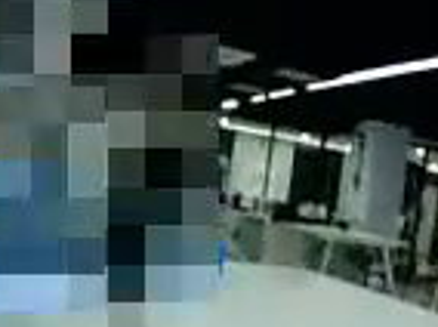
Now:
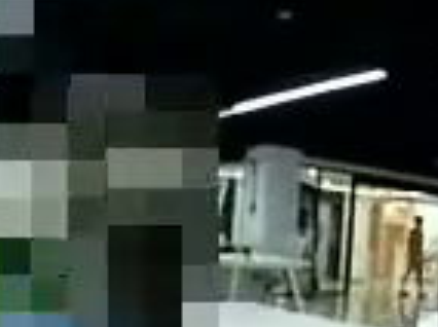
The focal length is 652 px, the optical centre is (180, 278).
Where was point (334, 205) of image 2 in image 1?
out of view
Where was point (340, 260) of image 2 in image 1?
out of view
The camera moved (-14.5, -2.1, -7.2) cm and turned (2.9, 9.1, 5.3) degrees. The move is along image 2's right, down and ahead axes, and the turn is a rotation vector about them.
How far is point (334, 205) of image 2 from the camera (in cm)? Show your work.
In image 1: out of view, so can't triangulate
Depth ≈ 520.6 cm
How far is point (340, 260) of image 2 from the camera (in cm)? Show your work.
In image 1: out of view, so can't triangulate
Depth ≈ 520.7 cm
